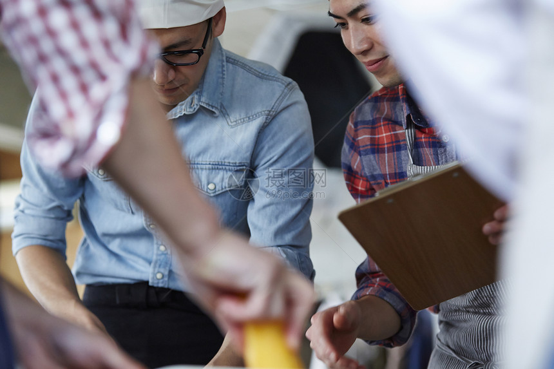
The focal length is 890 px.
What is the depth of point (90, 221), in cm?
183.9
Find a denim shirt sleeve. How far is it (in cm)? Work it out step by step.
Location: (285, 181)
Edges: (286, 261), (290, 81)
Size in the image = √((290 − 286)² + (261 − 81)²) = 180 px
True size ≈ 34.2 cm
Depth = focal length × true size / size in the image = 890 × 34.2 / 180 = 169.1 cm
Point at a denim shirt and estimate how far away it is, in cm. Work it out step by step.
Location: (223, 168)
Edges: (15, 253), (311, 132)
Size in the image = √((311 − 15)² + (253 − 132)²) = 320 px
True size ≈ 61.4 cm
Depth = focal length × true size / size in the image = 890 × 61.4 / 320 = 170.8 cm
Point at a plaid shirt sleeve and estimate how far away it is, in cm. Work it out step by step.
Location: (369, 266)
Edges: (352, 115), (396, 345)
Size in the image = √((396 − 352)² + (345 − 115)²) = 234 px
True size ≈ 45.9 cm
Depth = focal length × true size / size in the image = 890 × 45.9 / 234 = 174.6 cm
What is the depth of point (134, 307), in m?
1.765
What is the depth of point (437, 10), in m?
1.000
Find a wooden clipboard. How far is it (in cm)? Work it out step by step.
Location: (429, 234)
Edges: (339, 214), (496, 250)
Size in the image = √((496 − 339)² + (250 − 214)²) = 161 px
True size ≈ 25.1 cm
Depth = focal length × true size / size in the image = 890 × 25.1 / 161 = 138.8 cm
